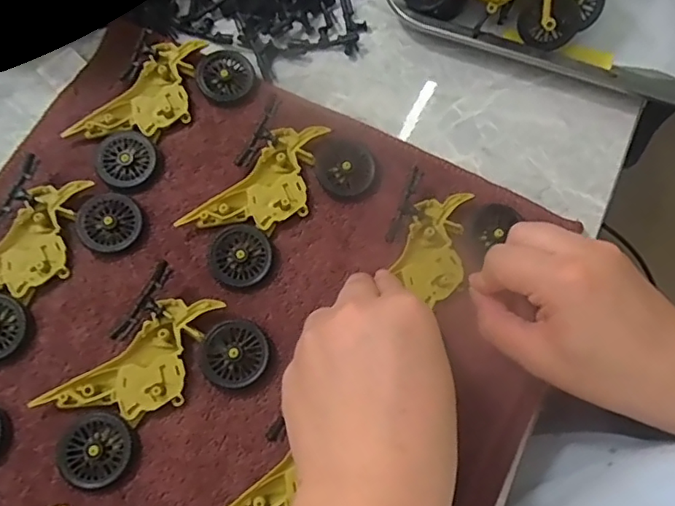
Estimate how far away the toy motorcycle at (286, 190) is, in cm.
33.5
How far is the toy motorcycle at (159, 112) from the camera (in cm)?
36.3
